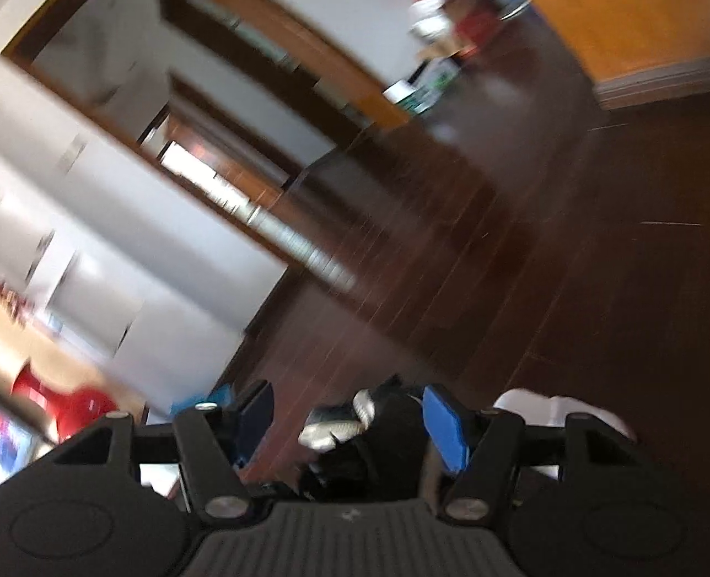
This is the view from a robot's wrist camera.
Prompt: Which of pixel (528, 41) or pixel (113, 174) is the shorter distance from the camera?
Response: pixel (528, 41)

Prompt: Which of pixel (552, 404) or pixel (188, 222) is the shorter distance from the camera?
Response: pixel (552, 404)

Prompt: Which of pixel (33, 91) or pixel (662, 189) is the shorter distance from the camera?
Response: pixel (662, 189)

